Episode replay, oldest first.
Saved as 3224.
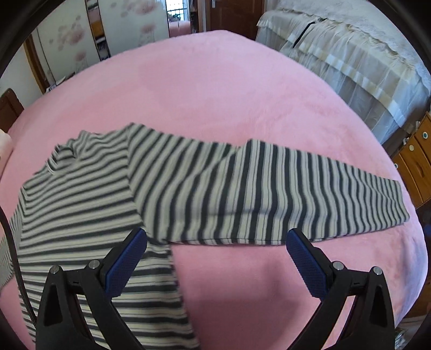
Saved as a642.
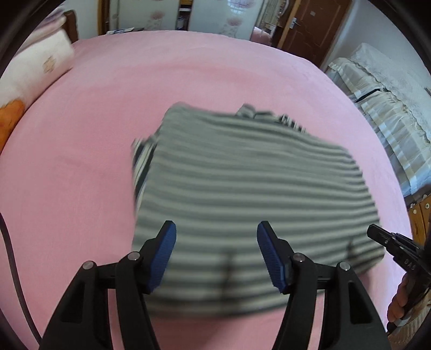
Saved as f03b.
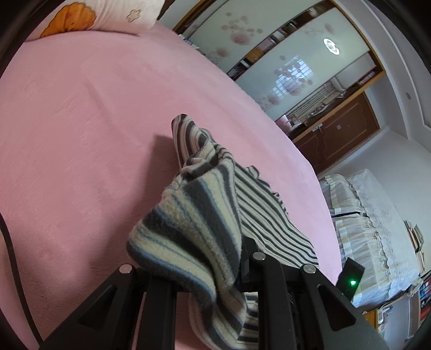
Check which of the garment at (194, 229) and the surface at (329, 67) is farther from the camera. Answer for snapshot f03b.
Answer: The surface at (329, 67) is more distant.
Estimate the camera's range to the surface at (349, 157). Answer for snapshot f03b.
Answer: Depth: 2098 millimeters.
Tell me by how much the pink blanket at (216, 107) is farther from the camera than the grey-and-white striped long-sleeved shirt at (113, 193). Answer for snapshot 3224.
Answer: About 88 millimeters.
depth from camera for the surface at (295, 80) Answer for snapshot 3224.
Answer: About 352 millimeters.
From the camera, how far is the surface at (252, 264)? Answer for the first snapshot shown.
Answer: The camera is 145 millimeters from the surface at (252, 264).
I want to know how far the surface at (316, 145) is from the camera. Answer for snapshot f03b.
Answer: The camera is 2278 millimeters from the surface at (316, 145).
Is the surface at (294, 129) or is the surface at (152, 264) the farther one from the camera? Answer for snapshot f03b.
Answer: My answer is the surface at (294, 129).
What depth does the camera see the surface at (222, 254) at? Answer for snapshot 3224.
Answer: The surface at (222, 254) sits about 153 millimeters away.
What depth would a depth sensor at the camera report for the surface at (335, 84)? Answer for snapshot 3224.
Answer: I'd say 652 millimeters.
